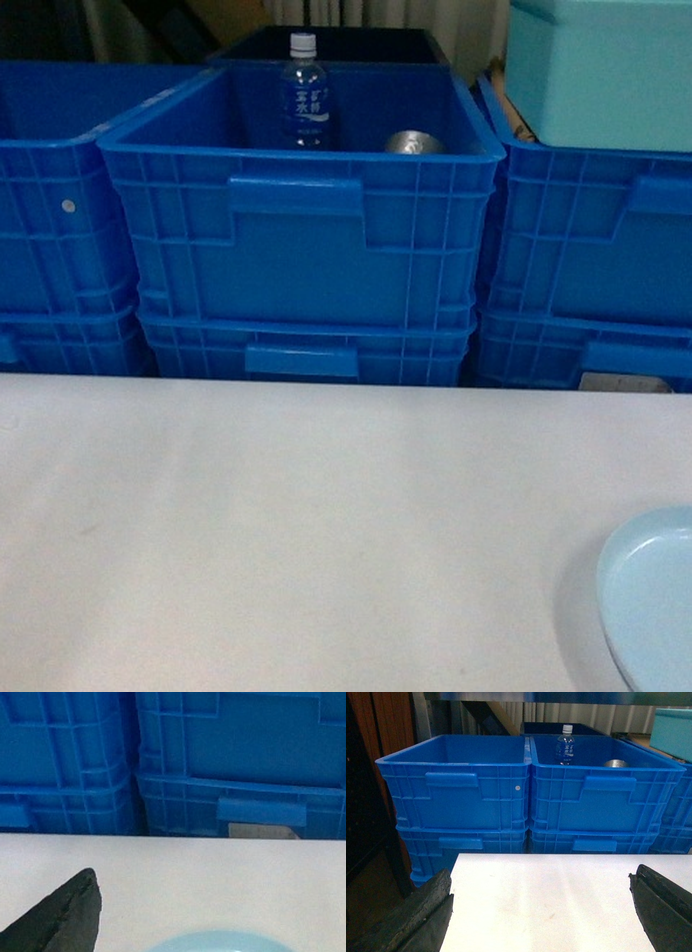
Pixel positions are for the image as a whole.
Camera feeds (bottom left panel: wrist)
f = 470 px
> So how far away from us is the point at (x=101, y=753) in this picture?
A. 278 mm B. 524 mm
B. 524 mm
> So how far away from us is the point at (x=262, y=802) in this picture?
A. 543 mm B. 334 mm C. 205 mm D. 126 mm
A. 543 mm
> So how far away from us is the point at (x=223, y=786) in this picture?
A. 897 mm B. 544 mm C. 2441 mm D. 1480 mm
B. 544 mm
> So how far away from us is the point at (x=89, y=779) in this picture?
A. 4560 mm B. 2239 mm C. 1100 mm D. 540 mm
D. 540 mm
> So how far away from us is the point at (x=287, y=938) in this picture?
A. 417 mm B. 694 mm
A. 417 mm
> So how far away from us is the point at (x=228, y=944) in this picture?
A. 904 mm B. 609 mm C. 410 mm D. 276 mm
C. 410 mm
